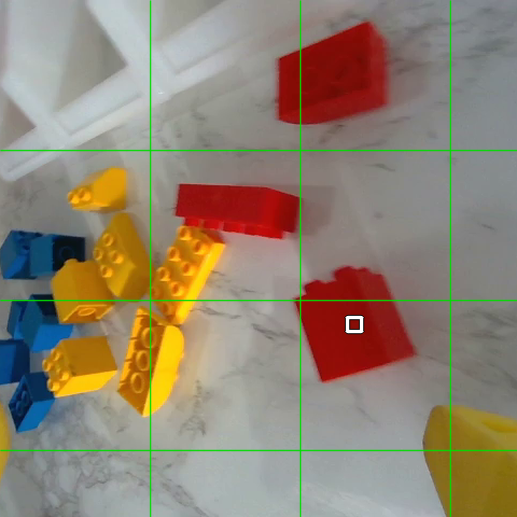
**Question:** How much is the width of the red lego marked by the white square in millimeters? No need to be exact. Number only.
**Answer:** 41

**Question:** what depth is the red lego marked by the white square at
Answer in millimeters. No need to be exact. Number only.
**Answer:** 169

